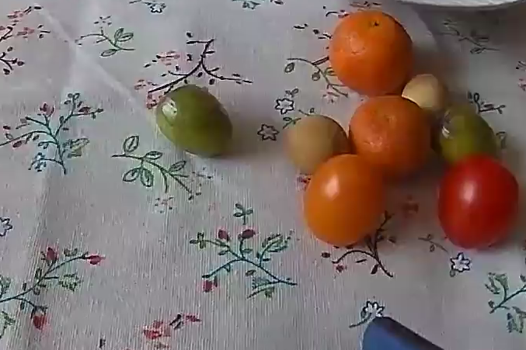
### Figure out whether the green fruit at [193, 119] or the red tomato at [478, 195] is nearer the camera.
the red tomato

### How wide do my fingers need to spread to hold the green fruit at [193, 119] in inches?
1.4 inches

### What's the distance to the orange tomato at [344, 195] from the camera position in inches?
8.2 inches

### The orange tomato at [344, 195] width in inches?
1.2 inches

